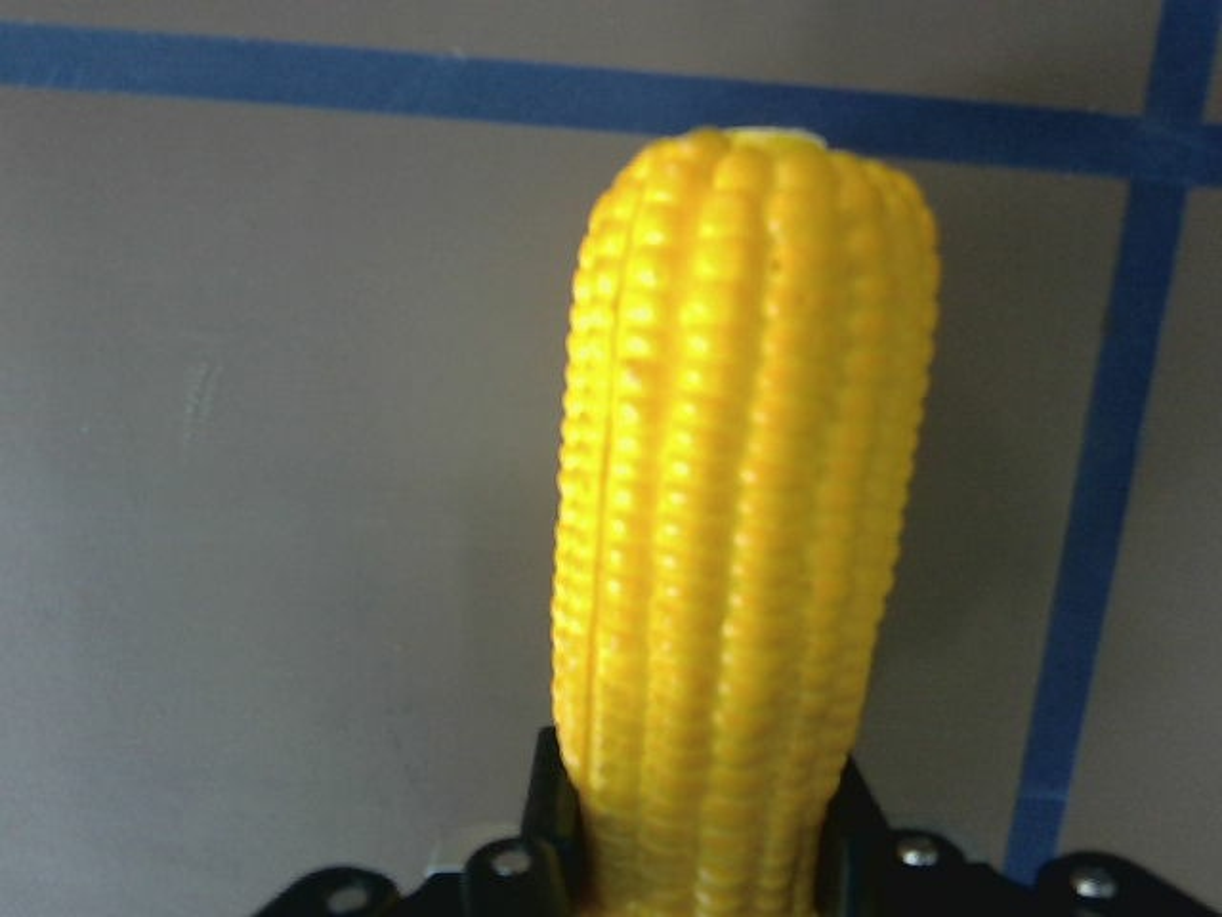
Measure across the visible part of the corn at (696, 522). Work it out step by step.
Real size ≈ 4.5 cm
Edge pixels: (561, 510), (897, 542)
Apparent size = √((897 − 561)² + (542 − 510)²) = 338 px
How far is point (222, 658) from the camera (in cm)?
16.4
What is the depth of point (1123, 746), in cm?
16.7
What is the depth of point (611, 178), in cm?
14.5
